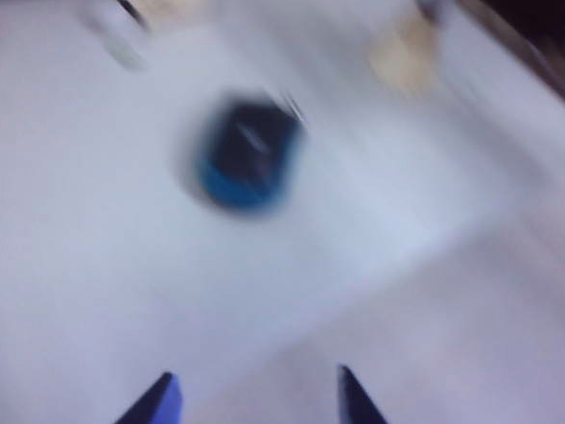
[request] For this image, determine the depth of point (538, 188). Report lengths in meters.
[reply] Roughly 0.359 meters.
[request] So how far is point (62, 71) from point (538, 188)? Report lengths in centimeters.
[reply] Approximately 37.7 centimeters.
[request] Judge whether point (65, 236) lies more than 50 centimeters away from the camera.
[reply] No.
